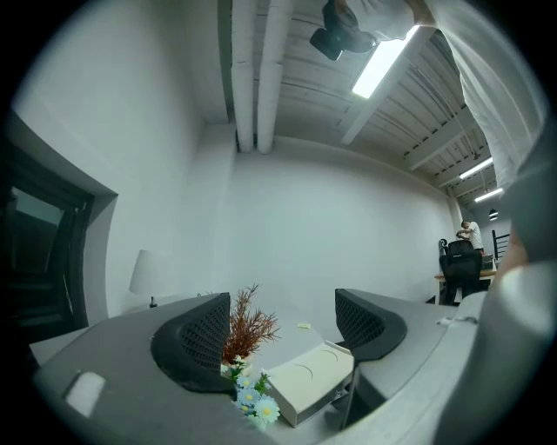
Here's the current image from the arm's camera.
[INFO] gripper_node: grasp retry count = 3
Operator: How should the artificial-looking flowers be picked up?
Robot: Gently, by the stems.
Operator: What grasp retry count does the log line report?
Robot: The log line reports a grasp retry count of 3.
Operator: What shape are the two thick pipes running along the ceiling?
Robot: They are long, straight cylinders.
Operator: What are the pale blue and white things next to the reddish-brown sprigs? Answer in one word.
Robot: Flowers
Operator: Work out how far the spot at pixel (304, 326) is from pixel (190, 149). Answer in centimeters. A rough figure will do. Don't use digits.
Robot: one hundred sixty-one centimetres
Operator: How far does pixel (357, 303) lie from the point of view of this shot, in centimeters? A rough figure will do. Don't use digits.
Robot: six centimetres
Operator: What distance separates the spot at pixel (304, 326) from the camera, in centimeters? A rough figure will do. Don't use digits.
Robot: fifty-six centimetres
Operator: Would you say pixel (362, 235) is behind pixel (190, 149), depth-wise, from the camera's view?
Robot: yes
